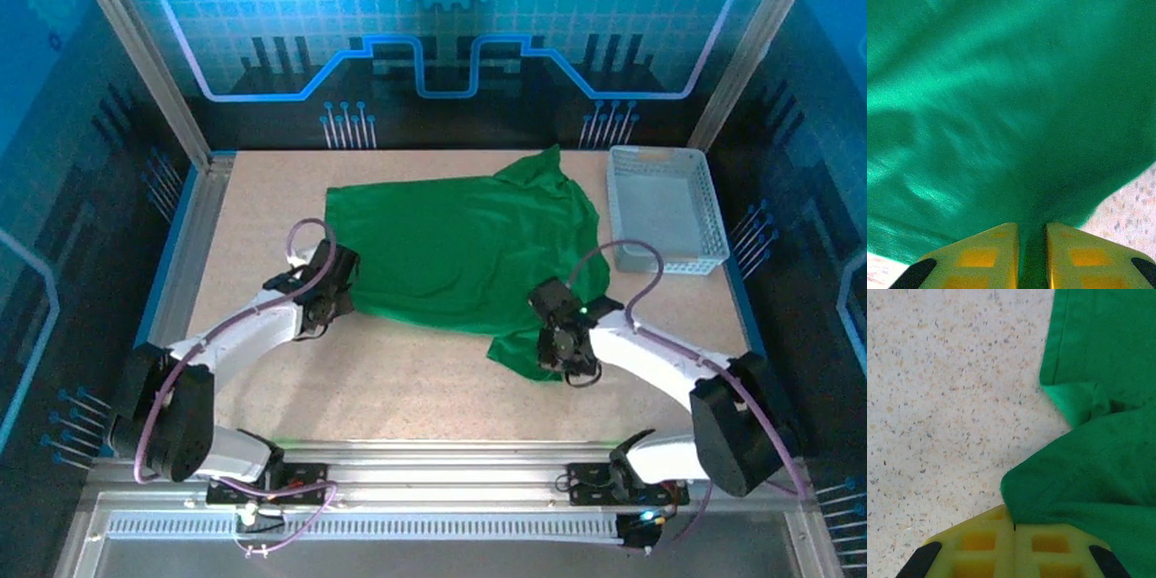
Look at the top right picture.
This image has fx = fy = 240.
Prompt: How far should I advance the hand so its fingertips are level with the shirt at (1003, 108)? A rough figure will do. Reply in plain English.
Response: To be level with the shirt at (1003, 108), the gripper must still advance 3 centimeters.

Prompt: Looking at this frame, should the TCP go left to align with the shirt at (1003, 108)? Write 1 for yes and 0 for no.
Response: 1

